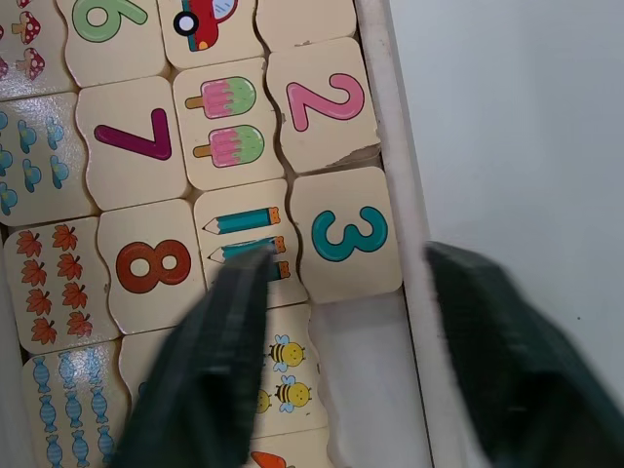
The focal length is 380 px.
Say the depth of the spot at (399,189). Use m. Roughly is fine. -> 0.11 m
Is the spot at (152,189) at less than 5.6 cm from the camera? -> no
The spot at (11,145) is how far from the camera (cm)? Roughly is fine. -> 11 cm
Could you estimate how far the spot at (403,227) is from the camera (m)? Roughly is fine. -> 0.11 m
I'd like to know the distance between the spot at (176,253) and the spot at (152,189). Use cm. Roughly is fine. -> 2 cm
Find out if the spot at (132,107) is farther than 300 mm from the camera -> no
